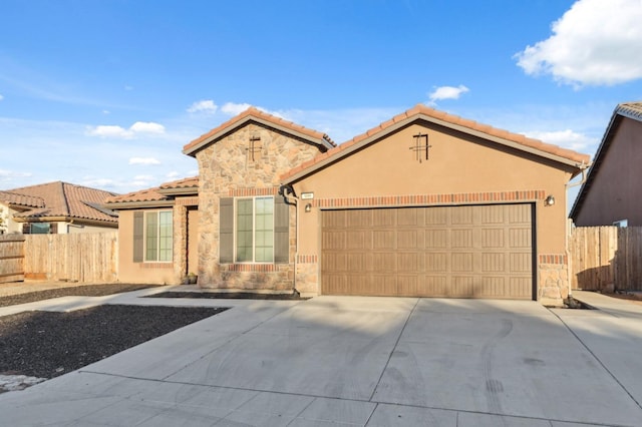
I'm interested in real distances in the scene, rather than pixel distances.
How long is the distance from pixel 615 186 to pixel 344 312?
14005 mm

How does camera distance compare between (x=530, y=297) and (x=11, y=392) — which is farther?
(x=530, y=297)

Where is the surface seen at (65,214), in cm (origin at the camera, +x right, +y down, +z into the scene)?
(-1287, 3, 2152)

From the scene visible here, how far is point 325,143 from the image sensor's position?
13000 mm

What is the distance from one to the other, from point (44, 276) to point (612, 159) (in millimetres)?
24154

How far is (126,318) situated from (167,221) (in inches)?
264

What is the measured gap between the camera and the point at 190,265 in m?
15.5

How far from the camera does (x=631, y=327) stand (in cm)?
748

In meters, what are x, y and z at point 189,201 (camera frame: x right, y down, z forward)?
(-4.62, -0.40, 14.97)

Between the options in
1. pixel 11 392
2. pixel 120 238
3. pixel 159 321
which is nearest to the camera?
pixel 11 392

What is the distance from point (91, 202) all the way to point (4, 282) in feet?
29.8

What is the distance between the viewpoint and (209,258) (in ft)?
44.9

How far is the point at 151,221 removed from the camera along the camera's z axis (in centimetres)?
1603

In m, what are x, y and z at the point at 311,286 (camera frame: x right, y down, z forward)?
(-0.26, 1.99, 11.66)

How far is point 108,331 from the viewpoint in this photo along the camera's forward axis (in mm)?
8398

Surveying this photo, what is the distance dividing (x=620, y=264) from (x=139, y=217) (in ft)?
53.3

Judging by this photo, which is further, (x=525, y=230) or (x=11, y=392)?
(x=525, y=230)

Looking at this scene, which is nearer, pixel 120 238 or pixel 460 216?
pixel 460 216

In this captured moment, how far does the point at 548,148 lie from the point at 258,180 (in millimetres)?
7894

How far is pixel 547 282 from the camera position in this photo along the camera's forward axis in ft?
32.2

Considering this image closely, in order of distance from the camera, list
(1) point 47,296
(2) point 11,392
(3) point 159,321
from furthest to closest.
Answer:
1. (1) point 47,296
2. (3) point 159,321
3. (2) point 11,392

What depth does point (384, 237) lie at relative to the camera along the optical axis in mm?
11227

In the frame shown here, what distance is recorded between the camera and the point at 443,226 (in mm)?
10734
